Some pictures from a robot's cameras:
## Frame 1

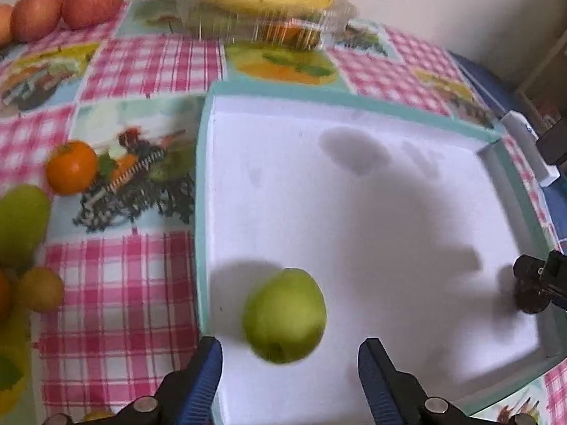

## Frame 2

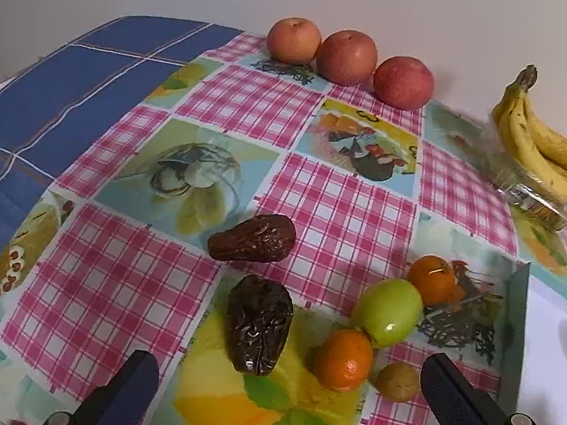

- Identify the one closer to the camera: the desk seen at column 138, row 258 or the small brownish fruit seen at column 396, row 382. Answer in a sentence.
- Of the desk seen at column 138, row 258 and the small brownish fruit seen at column 396, row 382, the shallower in depth is the small brownish fruit.
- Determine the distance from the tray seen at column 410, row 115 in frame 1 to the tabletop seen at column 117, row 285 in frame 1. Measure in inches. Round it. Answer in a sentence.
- The vector from the tray seen at column 410, row 115 in frame 1 to the tabletop seen at column 117, row 285 in frame 1 has a length of 10 inches.
